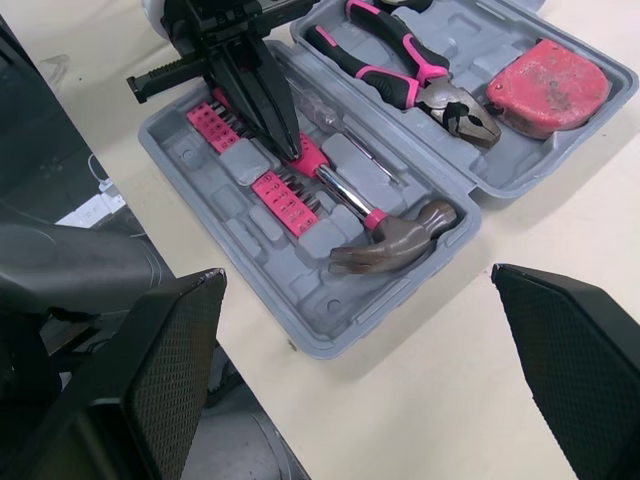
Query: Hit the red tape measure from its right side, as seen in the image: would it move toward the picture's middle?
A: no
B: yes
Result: B
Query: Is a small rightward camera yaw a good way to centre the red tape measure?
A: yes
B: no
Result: A
